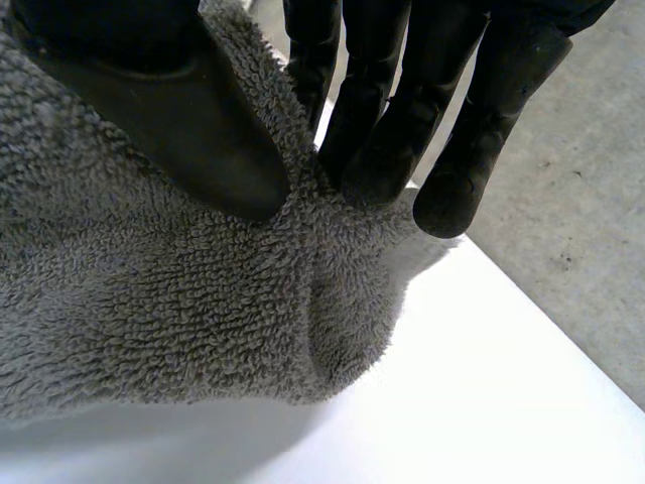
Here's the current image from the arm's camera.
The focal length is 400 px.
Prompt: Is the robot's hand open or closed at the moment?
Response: Mostly closed, pinching fabric

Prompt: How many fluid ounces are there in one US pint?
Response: There are 16 US fluid ounces in one US pint.

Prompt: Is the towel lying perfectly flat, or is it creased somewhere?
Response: It is creased, with a raised fold near the fingertips.

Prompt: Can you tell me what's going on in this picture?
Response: A black robotic hand with several fingers is reaching down onto a grey terry towel. The towel rests on a smooth white surface, and a speckled grey floor is visible beyond its edge.

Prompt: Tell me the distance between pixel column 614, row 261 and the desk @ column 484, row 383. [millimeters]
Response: approximately 260mm

